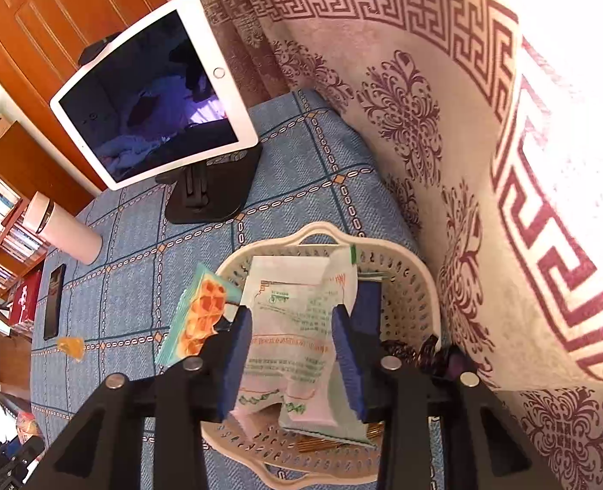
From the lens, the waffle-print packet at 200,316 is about 16.5 cm away.
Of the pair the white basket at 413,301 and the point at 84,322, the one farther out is the point at 84,322.
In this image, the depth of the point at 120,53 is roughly 15.4 cm.
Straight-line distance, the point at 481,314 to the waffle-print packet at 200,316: 16.2 cm.
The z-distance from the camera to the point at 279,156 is 34.6 cm.
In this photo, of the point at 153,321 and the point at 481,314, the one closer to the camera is the point at 481,314.
